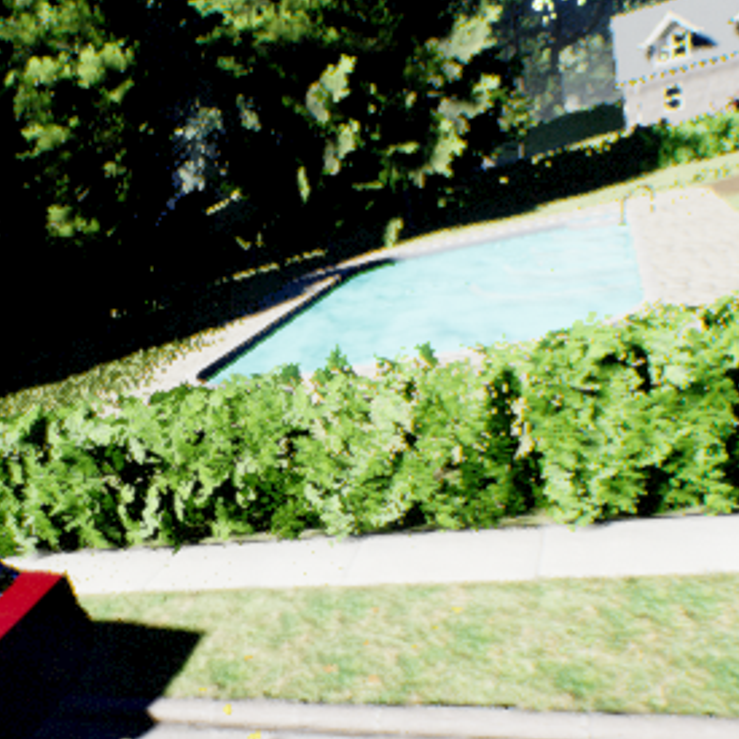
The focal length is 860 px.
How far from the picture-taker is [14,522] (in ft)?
33.8

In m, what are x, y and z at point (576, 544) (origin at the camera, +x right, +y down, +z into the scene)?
(1.82, 1.66, 8.31)

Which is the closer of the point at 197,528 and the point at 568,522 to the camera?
the point at 568,522

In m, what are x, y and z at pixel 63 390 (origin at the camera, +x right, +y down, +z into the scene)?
(-8.29, 0.58, 22.26)

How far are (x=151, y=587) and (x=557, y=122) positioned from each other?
84689mm

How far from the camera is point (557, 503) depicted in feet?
30.0

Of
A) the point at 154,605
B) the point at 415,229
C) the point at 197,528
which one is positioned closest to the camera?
the point at 154,605

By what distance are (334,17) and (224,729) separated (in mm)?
37682

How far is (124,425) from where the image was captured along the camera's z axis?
32.0ft

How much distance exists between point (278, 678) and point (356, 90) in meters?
35.7

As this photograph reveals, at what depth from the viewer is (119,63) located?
34.7m

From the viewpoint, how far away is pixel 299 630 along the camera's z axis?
7.42 metres

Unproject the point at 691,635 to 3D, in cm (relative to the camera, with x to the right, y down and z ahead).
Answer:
(224, 195, 657)

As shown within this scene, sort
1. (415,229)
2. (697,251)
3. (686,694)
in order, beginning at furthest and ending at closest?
(415,229)
(697,251)
(686,694)

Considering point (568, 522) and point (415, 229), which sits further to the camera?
point (415, 229)

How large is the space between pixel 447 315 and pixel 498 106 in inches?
433

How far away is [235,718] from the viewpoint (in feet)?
20.6

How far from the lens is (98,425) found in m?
9.96

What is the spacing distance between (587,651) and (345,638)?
1884mm

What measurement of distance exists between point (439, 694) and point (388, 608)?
1441 millimetres

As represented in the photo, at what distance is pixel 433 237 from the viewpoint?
40676 millimetres

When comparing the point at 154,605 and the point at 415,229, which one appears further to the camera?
the point at 415,229

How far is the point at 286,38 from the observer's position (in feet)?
129
